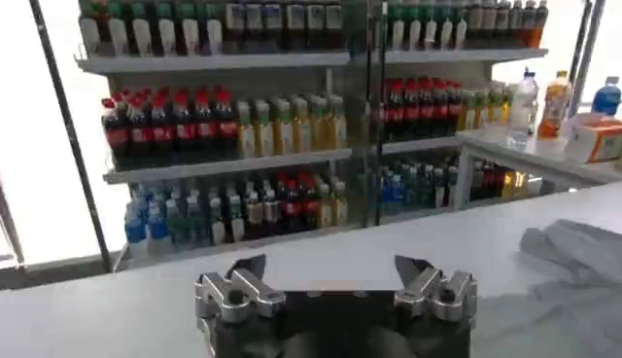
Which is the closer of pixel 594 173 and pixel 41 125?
pixel 594 173

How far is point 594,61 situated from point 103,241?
10.272ft

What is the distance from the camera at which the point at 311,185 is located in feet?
4.241

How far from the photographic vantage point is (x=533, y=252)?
0.450m

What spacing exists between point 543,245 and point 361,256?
26.8 centimetres

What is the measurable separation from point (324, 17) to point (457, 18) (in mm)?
573

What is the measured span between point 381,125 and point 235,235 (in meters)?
0.697

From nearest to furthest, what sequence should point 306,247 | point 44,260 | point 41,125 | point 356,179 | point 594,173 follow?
point 306,247
point 594,173
point 356,179
point 41,125
point 44,260

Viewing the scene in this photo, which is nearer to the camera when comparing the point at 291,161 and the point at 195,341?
the point at 195,341

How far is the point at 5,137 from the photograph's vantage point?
59.22 inches

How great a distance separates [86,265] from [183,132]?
120.2 centimetres

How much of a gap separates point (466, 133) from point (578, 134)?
38.5cm

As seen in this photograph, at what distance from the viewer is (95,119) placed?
1.560 meters

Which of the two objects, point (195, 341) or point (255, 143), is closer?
point (195, 341)

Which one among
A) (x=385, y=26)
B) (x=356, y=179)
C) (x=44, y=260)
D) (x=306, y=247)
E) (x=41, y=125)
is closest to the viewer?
(x=306, y=247)

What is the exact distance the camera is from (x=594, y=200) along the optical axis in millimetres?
607

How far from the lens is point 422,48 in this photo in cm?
130.8

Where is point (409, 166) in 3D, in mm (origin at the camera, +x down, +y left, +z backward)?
(-73, -438, -1442)

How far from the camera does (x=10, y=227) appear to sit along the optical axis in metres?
1.596

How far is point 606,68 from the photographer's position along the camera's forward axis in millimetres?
2318

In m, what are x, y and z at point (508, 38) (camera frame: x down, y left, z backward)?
(-0.640, -0.872, -1.410)

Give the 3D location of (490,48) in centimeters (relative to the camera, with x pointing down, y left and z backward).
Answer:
(-58.8, -77.7, -138.8)

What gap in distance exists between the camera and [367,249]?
1.539 feet
